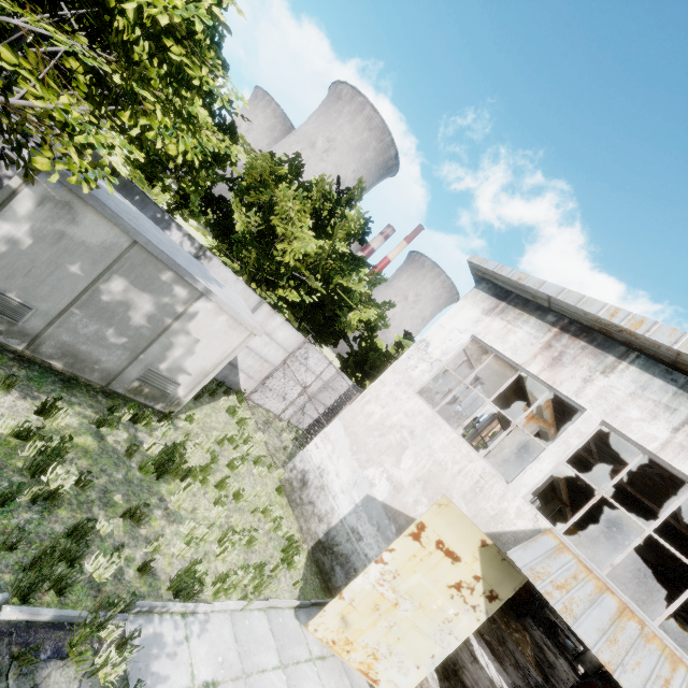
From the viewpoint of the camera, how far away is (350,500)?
398 inches

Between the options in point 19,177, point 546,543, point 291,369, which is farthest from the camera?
point 291,369

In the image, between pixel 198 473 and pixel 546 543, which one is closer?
pixel 546 543

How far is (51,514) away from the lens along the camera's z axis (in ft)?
16.8

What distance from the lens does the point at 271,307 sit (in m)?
13.6

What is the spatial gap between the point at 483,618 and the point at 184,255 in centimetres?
1072

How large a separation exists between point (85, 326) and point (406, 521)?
29.2ft

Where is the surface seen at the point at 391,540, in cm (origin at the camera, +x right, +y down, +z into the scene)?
(125, 513, 899)

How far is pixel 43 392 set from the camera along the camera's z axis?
22.0 feet

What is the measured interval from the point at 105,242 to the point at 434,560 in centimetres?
902

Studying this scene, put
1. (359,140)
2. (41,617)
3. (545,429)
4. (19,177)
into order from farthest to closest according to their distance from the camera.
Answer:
1. (359,140)
2. (545,429)
3. (19,177)
4. (41,617)

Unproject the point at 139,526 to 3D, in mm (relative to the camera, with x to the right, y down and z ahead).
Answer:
(-3625, 3226, 6090)

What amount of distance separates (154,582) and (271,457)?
23.4 ft

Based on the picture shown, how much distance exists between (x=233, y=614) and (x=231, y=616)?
7cm

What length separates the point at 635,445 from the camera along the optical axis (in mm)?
7633

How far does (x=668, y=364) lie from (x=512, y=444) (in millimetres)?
5769

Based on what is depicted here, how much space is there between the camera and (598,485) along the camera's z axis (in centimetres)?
2089

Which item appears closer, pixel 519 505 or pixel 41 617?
pixel 41 617

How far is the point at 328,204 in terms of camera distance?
1441 cm

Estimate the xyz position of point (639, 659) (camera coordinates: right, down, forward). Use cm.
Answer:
(463, 495, 540)

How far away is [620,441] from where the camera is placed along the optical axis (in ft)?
44.1

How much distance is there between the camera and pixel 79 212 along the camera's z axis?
6.23m
